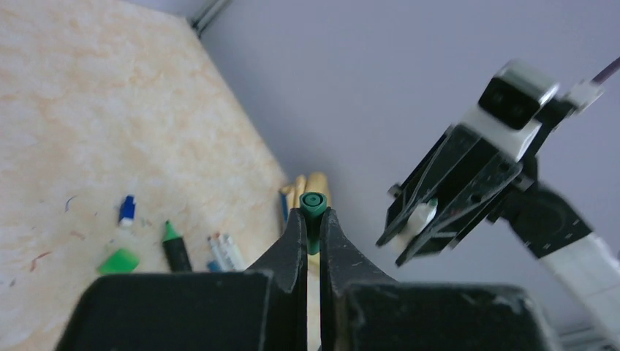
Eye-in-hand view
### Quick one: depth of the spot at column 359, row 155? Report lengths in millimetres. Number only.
721

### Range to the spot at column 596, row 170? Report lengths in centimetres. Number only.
55.9

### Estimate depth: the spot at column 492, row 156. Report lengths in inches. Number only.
9.8

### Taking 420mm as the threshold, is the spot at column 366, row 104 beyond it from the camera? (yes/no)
yes

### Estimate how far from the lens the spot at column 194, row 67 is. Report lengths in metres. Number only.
0.646

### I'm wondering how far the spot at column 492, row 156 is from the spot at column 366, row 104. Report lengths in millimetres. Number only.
461

